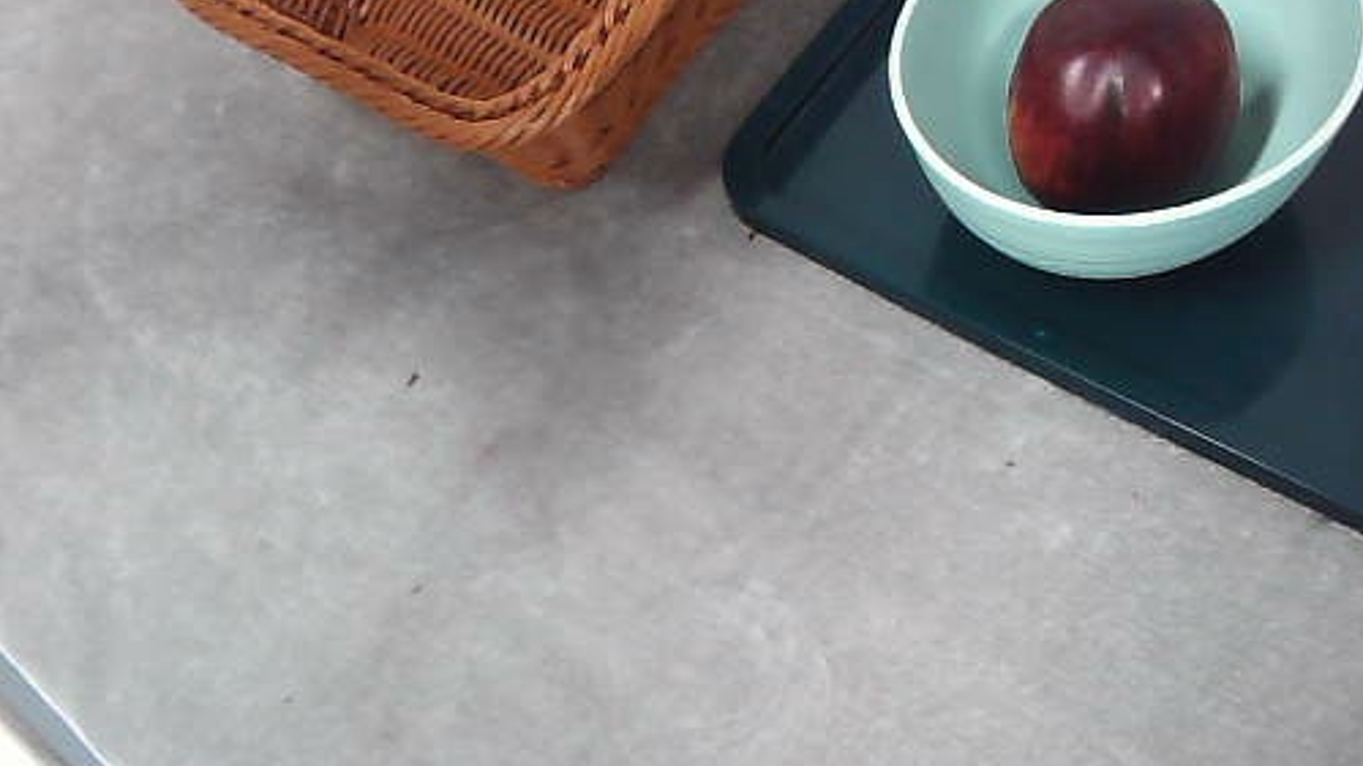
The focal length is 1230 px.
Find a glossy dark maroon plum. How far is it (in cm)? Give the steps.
Pixel: (1121, 94)
Opposite edges: (1009, 94), (1238, 94)
Apparent size = 1238 - 1009 = 229 px
Physical size ≈ 5.9 cm
Depth = focal length × physical size / apparent size = 1230 × 5.9 / 229 = 31.7 cm
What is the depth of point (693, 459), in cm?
37.0
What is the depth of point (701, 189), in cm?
41.2
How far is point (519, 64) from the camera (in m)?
0.446
